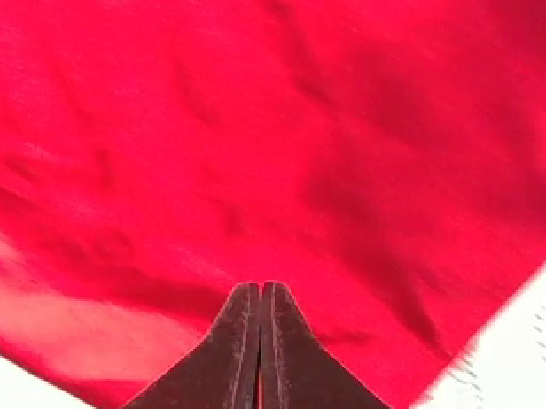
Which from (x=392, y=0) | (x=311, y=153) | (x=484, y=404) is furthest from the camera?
(x=484, y=404)

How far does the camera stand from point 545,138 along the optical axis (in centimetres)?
15.2

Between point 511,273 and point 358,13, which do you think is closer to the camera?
point 358,13

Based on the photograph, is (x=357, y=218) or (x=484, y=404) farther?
(x=484, y=404)

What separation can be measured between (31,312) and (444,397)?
0.126m

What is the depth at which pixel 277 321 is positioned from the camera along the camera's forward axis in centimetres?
11.7

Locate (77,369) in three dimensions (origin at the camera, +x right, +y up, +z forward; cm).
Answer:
(-6.3, -5.3, 22.2)

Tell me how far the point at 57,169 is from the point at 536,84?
0.391 ft

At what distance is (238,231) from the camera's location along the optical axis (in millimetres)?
181

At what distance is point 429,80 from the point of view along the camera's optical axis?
14.9cm

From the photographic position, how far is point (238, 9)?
0.152 metres

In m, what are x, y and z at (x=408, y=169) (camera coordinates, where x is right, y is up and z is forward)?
(0.031, 0.008, 0.161)

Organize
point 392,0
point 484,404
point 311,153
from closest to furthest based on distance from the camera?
1. point 392,0
2. point 311,153
3. point 484,404

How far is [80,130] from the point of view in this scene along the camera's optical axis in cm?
17.6

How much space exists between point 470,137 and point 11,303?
145 millimetres

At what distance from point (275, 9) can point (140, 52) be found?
1.36 inches

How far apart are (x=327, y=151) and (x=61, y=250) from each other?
84 millimetres

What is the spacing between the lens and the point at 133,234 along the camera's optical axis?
0.188 metres

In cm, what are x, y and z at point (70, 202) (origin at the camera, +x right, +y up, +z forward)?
(-5.5, 0.0, 18.8)

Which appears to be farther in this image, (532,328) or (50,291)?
(50,291)

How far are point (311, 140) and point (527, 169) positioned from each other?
0.161 ft

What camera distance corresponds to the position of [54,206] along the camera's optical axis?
0.190 meters

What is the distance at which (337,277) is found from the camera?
0.597 feet
